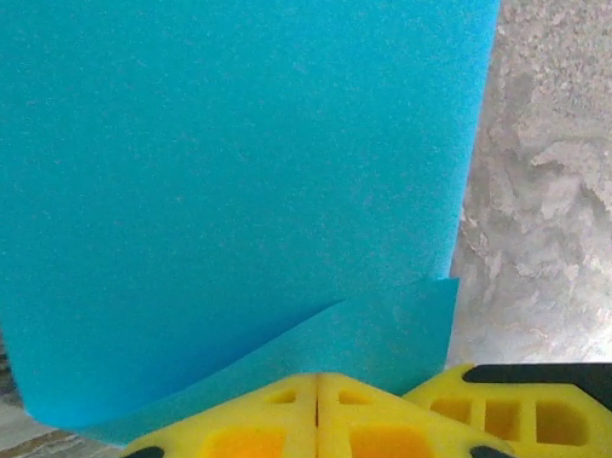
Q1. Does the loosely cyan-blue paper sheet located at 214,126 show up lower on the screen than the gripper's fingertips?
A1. no

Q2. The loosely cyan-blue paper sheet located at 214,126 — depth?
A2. ~7.5 cm

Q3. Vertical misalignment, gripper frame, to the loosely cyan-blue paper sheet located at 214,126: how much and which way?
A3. 5.3 cm up

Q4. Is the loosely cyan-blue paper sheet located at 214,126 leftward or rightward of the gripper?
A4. left

